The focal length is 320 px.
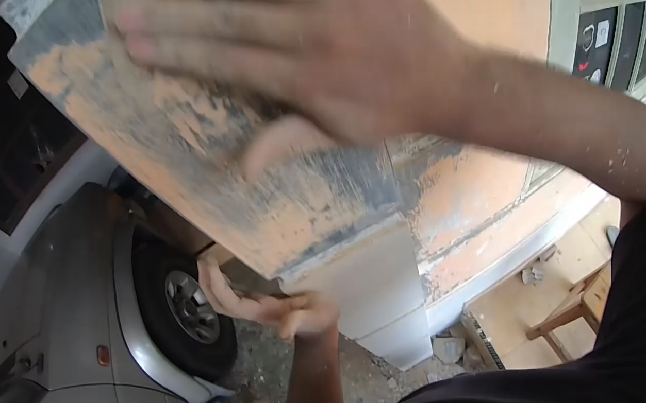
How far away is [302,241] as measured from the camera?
0.954ft

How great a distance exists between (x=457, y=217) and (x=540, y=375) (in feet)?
1.21

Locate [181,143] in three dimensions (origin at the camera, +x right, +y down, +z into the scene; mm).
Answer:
(-86, -37, 178)

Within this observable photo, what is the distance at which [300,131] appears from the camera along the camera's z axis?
0.16 meters

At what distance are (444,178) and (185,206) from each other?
35.9 centimetres

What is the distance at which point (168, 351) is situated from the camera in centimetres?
99.8

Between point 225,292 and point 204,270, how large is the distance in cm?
3.0

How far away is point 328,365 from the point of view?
34.3 centimetres

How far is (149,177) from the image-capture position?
0.18 m

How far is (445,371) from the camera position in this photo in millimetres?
1238

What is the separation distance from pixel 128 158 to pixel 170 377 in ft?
3.68

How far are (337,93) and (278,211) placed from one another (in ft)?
0.43

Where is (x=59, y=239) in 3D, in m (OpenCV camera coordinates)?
(-1.148, 0.120, 1.014)

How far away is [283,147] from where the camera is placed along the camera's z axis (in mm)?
162

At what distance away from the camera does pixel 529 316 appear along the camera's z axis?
3.397 ft

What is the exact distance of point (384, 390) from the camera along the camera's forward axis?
4.234 feet

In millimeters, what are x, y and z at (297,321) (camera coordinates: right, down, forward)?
(-23, 106, 264)
